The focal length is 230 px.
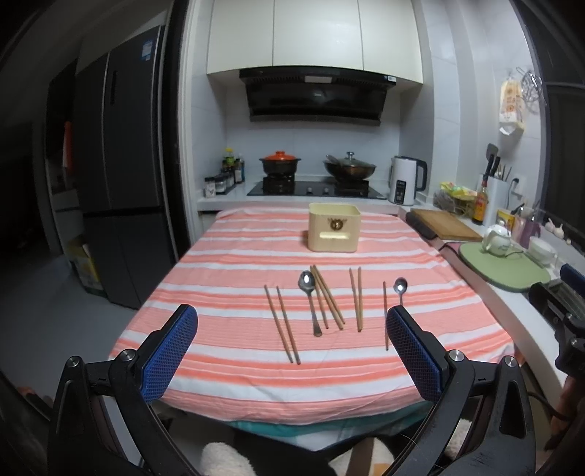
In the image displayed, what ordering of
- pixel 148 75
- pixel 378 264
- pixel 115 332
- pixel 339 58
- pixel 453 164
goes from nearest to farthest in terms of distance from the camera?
1. pixel 378 264
2. pixel 148 75
3. pixel 339 58
4. pixel 453 164
5. pixel 115 332

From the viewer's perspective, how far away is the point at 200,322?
42.3cm

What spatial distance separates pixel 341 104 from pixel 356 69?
0.295 meters

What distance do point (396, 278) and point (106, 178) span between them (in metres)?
1.544

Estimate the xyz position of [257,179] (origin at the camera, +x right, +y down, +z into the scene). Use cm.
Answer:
(-24.5, -45.9, 160.4)

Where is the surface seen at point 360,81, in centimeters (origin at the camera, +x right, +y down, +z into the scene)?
(40.4, -93.1, 102.2)

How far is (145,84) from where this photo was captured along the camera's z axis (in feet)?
2.503

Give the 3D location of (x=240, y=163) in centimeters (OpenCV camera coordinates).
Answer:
(-34.6, -54.5, 146.6)

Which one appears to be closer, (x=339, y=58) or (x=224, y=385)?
(x=224, y=385)

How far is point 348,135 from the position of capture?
4.734ft

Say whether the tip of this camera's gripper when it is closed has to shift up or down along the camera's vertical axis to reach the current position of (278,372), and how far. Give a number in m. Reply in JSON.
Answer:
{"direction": "down", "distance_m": 0.176}

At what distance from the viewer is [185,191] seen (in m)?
1.002

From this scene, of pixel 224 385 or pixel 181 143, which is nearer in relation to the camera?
pixel 224 385

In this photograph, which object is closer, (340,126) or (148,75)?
(148,75)

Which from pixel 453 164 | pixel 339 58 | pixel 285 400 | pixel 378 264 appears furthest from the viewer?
pixel 453 164

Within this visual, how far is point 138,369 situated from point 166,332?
2.4 centimetres

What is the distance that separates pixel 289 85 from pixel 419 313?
135.7 cm

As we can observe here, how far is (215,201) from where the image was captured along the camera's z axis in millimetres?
1078

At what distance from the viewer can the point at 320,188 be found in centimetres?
131.9

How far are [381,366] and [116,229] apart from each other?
1.506 meters

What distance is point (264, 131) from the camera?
146.1cm

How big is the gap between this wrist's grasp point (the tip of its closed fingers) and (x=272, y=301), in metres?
0.380

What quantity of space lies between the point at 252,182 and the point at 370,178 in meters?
0.869

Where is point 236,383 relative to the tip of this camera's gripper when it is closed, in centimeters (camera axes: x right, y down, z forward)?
(-8.6, 18.7, 16.9)

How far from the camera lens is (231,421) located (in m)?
0.266

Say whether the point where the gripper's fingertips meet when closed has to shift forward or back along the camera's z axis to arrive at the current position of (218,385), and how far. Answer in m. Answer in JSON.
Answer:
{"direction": "forward", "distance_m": 0.162}

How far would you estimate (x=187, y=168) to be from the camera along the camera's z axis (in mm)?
959
